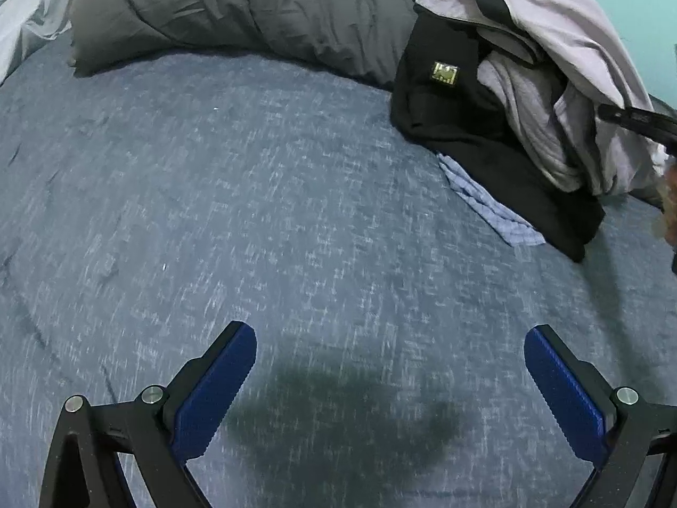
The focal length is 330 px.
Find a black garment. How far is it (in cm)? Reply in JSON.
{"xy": [473, 140], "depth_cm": 38.9}
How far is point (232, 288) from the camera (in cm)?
23.4
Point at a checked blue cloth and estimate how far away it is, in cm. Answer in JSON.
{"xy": [487, 210], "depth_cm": 36.4}
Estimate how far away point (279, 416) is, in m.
0.190
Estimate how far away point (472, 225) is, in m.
0.349
